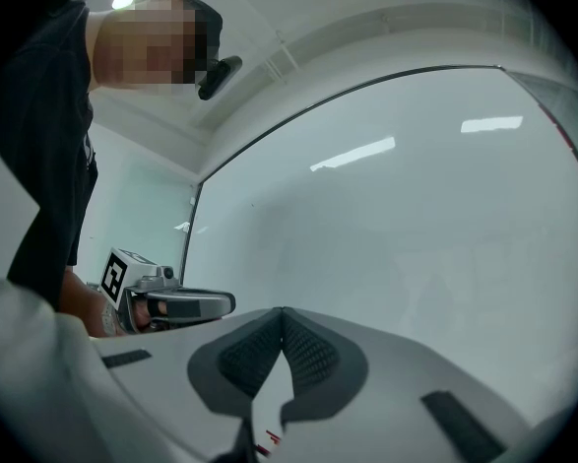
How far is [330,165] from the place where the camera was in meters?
0.263

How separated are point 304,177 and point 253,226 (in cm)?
15.7

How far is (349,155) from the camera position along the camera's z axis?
0.807 feet

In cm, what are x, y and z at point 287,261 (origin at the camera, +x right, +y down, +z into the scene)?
(-0.3, 5.4, 26.3)

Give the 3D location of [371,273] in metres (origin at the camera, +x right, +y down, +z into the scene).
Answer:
(0.112, 0.056, 0.183)

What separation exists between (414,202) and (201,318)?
307 mm

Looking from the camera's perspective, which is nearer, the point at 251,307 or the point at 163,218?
the point at 251,307

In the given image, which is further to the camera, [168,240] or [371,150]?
[168,240]

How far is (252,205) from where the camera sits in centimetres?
36.1

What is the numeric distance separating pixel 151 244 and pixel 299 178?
166.0cm

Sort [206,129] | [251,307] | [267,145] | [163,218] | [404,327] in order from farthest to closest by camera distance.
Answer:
[206,129] → [163,218] → [267,145] → [251,307] → [404,327]

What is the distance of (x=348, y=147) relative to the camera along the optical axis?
25.1 centimetres

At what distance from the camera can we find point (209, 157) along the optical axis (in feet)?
5.649

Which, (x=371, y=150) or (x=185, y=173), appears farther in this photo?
(x=185, y=173)

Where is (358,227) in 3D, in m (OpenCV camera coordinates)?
(0.103, -0.007, 0.209)

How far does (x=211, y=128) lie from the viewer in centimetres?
199.9

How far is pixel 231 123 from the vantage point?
1682 mm

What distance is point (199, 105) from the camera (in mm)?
1495

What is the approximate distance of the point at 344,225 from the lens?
0.730 ft

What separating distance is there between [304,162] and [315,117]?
0.144 meters

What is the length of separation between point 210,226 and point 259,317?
46.7 cm

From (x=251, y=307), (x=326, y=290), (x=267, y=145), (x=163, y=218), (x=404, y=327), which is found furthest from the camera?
(x=163, y=218)

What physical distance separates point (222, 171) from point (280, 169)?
34.1 cm
